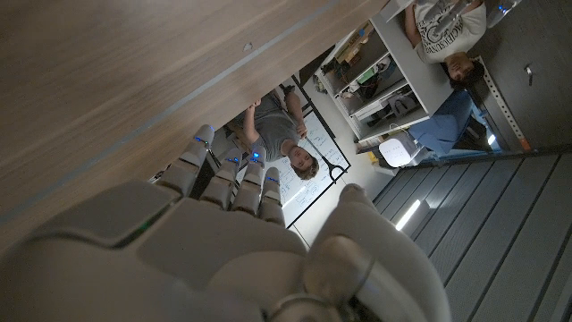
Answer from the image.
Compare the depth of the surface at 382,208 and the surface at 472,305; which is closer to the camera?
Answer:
That would be the surface at 472,305.
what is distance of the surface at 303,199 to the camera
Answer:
Estimated at 2.12 m.
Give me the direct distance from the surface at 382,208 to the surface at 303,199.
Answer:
About 1.07 m.
